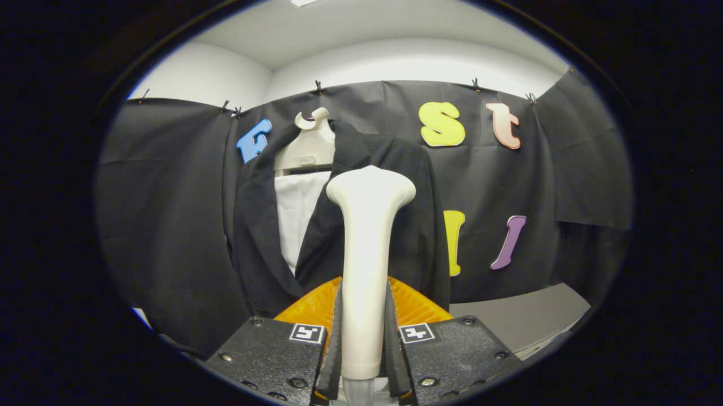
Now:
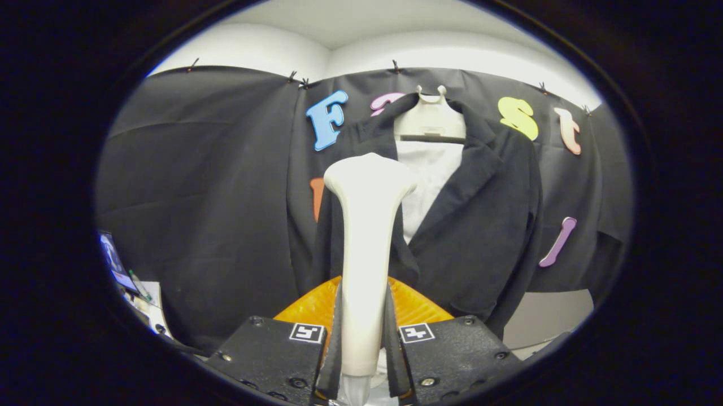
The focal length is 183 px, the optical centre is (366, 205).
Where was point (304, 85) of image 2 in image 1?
[236, 115]
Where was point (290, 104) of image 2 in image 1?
[222, 136]
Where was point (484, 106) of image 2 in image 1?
[404, 117]
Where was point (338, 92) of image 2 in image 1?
[263, 121]
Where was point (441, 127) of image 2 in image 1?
[312, 155]
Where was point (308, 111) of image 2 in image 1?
[238, 143]
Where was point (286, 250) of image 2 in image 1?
[234, 280]
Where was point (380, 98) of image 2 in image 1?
hidden
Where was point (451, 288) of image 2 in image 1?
hidden
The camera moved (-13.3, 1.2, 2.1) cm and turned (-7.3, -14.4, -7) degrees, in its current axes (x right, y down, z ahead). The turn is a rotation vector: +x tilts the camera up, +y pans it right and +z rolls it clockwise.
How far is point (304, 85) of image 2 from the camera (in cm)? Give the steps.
Same point in image 1: (236, 115)
Lens distortion: too large to triangulate
Depth ≈ 82.0 cm
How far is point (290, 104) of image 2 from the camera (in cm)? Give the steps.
Same point in image 1: (222, 136)
Lens distortion: too large to triangulate
Depth ≈ 77.5 cm
